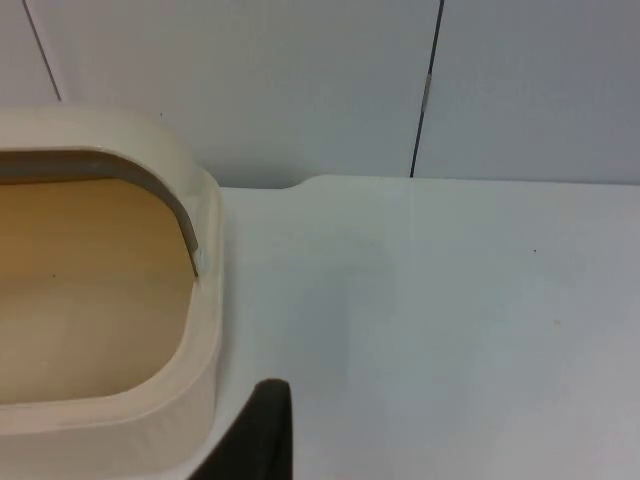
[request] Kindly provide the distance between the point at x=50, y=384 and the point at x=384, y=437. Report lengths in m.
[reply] About 0.30m.
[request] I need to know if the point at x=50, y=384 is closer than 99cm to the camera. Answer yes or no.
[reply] Yes.
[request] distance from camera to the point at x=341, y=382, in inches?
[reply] About 22in.
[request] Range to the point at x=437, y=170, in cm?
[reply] About 72cm.
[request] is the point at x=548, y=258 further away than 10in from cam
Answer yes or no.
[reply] Yes.
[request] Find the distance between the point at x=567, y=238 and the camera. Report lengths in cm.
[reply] About 67cm.
